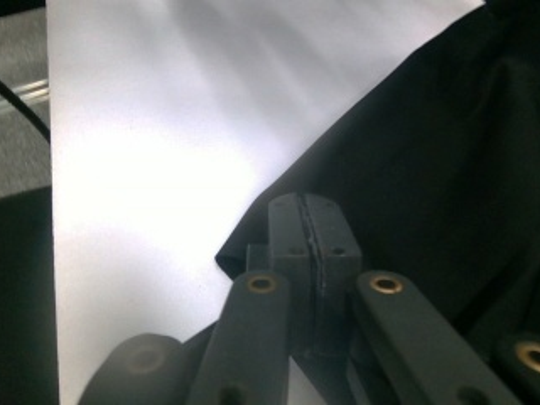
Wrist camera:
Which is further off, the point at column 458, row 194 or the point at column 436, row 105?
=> The point at column 436, row 105 is further.
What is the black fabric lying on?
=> The black fabric is lying on a white surface.
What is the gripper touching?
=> It seems to be touching black cloth.
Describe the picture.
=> A dark robot gripper with its fingers closed is over a piece of black fabric spread on a white surface.
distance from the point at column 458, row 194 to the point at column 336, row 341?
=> Estimated: 59 mm.
